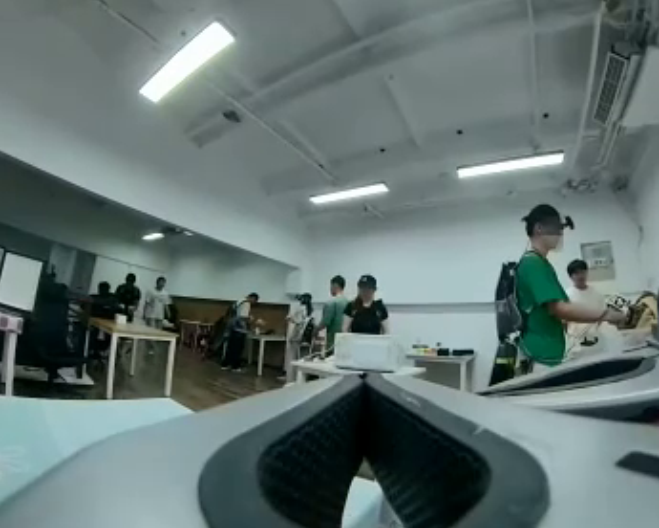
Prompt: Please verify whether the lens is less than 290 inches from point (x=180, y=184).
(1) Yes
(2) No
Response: (1)

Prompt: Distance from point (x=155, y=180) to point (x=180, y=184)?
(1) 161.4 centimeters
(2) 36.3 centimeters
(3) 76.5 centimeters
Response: (2)

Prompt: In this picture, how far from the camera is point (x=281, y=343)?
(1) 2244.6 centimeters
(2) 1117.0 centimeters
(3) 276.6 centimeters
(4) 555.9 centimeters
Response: (4)

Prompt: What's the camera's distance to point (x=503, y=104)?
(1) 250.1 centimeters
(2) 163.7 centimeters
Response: (1)

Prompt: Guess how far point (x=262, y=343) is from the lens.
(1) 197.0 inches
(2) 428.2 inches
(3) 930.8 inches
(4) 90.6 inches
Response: (1)

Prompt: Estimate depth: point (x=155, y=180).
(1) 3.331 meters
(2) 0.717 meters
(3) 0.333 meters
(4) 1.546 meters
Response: (1)

